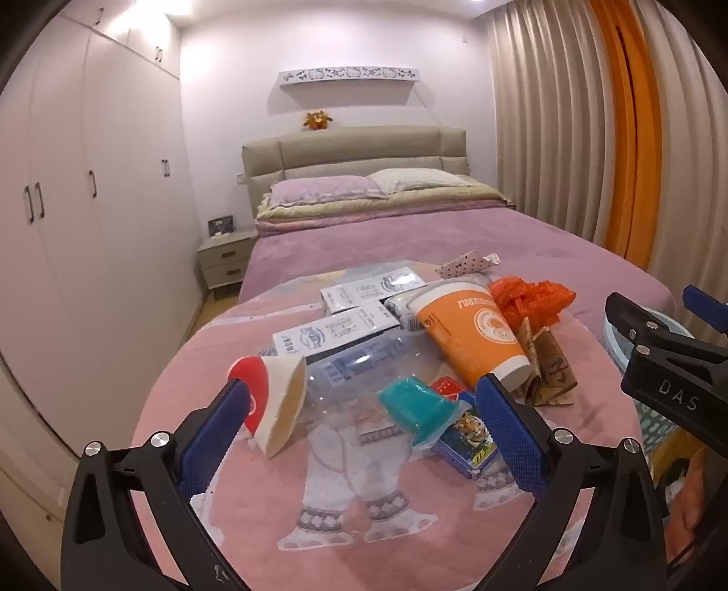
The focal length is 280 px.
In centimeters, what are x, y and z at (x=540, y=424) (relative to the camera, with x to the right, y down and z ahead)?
(5.4, 3.8, 6.9)

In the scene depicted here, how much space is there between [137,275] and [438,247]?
1414mm

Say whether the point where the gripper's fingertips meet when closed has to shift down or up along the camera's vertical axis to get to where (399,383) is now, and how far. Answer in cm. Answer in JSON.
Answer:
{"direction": "down", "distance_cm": 3.0}

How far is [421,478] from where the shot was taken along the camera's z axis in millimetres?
184

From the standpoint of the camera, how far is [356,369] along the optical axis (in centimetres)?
23.4

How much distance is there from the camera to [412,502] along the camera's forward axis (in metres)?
0.168

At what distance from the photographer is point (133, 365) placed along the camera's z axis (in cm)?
89.0

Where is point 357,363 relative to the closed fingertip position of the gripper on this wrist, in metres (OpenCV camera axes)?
(-0.006, 0.017, 0.108)

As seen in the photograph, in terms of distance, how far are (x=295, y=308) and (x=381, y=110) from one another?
87.84 inches

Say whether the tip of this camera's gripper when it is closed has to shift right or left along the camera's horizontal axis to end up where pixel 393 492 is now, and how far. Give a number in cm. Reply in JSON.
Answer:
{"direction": "right", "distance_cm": 2.2}

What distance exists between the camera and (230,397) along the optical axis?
0.295ft

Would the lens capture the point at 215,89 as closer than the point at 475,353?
No

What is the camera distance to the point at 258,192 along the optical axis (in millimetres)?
1830

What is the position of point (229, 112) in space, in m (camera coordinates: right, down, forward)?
(-1.065, -1.495, 1.627)

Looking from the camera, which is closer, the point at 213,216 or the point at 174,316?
the point at 174,316

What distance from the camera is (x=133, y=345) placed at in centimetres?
92.1

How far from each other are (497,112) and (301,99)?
5.956 feet

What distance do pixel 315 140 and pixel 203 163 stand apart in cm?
93.1

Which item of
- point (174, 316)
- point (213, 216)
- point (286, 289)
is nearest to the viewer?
point (286, 289)

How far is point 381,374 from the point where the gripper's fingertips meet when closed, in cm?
10.6

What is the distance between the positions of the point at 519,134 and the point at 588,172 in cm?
78.7

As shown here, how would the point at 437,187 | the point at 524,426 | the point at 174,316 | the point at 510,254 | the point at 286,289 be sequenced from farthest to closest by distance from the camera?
the point at 437,187 → the point at 174,316 → the point at 510,254 → the point at 286,289 → the point at 524,426

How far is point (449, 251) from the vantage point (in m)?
1.057

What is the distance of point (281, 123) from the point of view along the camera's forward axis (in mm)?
1797

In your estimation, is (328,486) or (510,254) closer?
(328,486)

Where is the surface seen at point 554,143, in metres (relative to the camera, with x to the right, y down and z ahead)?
(1.478, -1.244, 1.556)

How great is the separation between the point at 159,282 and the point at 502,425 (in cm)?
168.7
